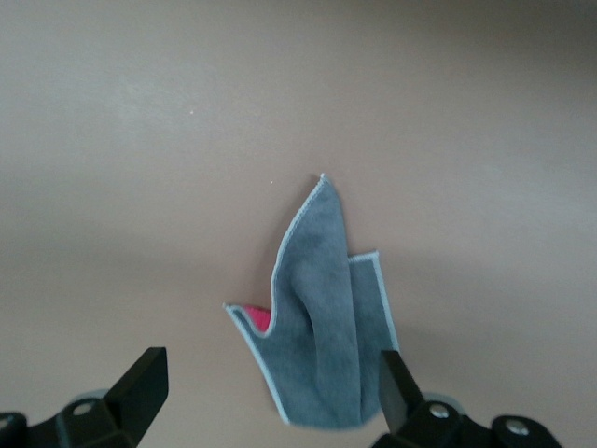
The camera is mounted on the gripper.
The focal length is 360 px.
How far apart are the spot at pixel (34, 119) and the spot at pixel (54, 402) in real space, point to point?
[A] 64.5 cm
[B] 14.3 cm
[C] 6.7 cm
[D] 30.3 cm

D

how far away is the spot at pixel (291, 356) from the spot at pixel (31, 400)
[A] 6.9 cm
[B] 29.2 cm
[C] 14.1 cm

B

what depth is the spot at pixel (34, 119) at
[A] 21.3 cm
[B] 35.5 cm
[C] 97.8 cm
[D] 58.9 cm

B

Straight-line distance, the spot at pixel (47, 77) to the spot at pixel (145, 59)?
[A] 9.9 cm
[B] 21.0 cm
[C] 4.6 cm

A

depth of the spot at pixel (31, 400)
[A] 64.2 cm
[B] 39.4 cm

B

